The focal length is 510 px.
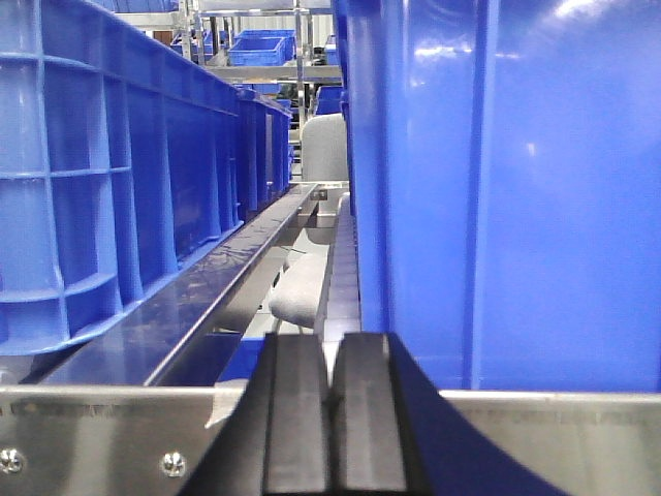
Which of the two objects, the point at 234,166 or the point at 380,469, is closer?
the point at 380,469

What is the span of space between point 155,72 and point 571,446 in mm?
301

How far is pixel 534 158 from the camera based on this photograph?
0.182m

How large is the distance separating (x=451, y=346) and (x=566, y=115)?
9.5cm

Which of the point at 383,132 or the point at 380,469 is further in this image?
the point at 383,132

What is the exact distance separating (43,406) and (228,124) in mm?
384

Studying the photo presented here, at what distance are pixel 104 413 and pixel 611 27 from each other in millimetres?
227

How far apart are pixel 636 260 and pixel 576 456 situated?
0.246ft

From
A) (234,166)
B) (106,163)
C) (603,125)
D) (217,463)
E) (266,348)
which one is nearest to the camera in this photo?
(217,463)

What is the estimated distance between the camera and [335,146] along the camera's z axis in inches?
56.14

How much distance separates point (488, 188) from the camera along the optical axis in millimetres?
183

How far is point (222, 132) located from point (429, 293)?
1.226 ft

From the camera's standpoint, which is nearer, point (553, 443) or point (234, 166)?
point (553, 443)

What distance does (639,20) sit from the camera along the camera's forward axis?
16.7 cm

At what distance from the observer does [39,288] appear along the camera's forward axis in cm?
23.2

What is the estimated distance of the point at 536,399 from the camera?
18.9 centimetres

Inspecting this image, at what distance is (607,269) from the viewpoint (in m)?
0.187

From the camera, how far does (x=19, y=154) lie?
219 mm

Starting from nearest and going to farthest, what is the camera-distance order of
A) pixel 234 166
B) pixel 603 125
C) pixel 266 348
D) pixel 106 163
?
1. pixel 266 348
2. pixel 603 125
3. pixel 106 163
4. pixel 234 166

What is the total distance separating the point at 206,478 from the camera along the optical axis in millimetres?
70

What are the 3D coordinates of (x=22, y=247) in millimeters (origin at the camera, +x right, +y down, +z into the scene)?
(-135, 7, 228)

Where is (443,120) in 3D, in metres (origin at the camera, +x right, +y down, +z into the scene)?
(0.041, -0.040, 0.183)

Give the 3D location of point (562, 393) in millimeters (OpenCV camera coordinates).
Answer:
(87, 60, 192)
